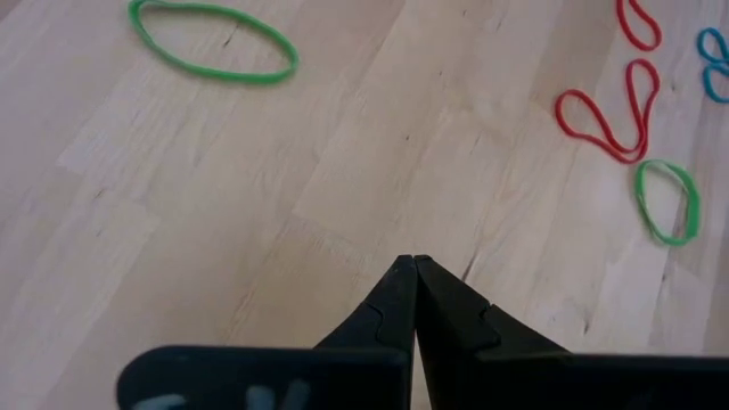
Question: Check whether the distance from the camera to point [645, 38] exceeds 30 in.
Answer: no

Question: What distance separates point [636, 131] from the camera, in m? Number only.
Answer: 0.255

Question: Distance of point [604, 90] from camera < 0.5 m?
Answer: yes

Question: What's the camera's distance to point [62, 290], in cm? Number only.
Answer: 14.3

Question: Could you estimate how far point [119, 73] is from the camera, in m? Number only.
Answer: 0.161

